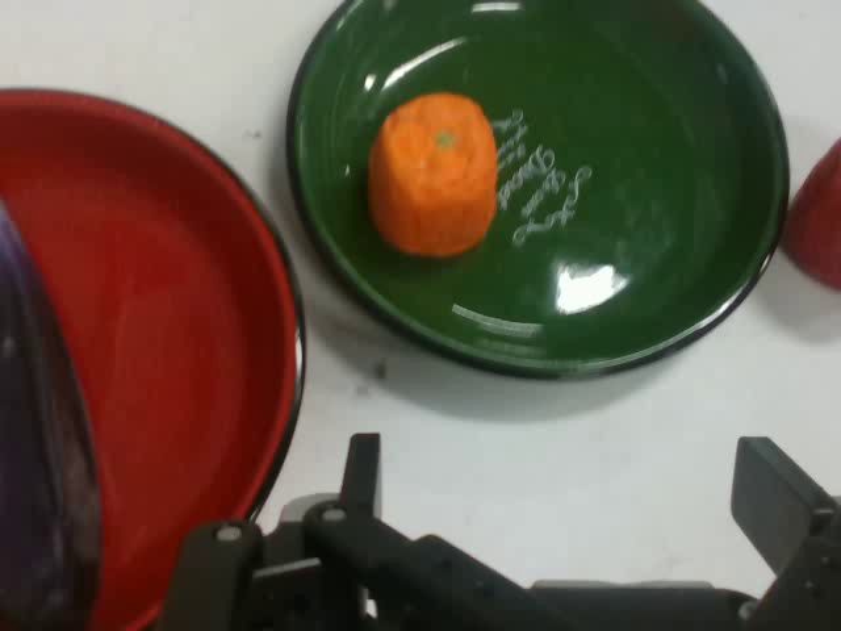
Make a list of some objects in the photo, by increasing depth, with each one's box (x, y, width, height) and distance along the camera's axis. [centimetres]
purple eggplant: [0, 200, 101, 431]; 29.3 cm
orange carrot piece: [369, 93, 129, 165]; 32.5 cm
red plate: [0, 91, 304, 540]; 34.9 cm
green plate: [288, 0, 500, 377]; 38.4 cm

